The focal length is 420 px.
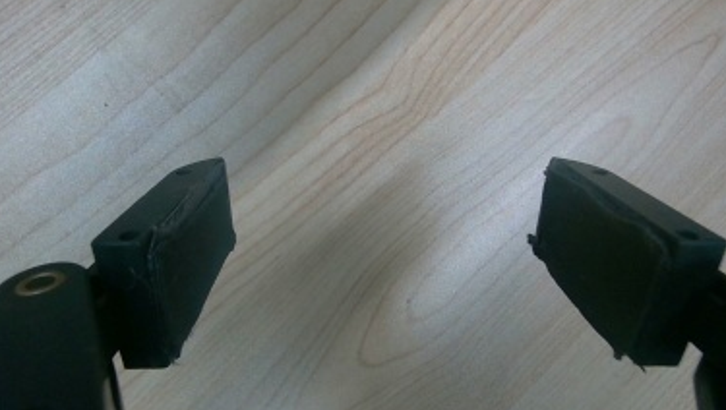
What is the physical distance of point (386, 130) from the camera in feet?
0.453

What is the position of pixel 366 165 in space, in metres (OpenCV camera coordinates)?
(0.001, -0.013, 0.137)

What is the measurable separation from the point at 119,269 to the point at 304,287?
7.1 cm

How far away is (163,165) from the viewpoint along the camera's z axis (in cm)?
12.9

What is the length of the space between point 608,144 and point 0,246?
0.656 ft

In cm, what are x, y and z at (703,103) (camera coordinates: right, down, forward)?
(12.4, -3.7, 15.2)

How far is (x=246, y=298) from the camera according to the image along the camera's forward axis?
0.434 ft

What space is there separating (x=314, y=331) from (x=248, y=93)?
7.9 centimetres

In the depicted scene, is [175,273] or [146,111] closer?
[175,273]

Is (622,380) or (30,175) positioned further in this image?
(622,380)

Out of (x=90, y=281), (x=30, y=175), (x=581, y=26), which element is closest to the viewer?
(x=90, y=281)

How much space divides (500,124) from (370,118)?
0.045m

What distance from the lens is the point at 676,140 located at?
0.151 m

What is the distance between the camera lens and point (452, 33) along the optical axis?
0.141m

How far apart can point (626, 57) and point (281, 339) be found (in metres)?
0.154

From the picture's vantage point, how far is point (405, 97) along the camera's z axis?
0.455 feet

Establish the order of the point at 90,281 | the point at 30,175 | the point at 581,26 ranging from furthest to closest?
the point at 581,26 → the point at 30,175 → the point at 90,281

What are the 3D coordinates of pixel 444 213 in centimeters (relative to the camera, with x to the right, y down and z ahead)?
(2.7, 0.3, 14.0)

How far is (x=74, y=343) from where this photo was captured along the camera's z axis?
0.056 m

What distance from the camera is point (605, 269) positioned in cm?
6.6

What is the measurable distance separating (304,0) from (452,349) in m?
0.125

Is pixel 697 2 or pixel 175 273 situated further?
pixel 697 2

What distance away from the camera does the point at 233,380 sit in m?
0.132
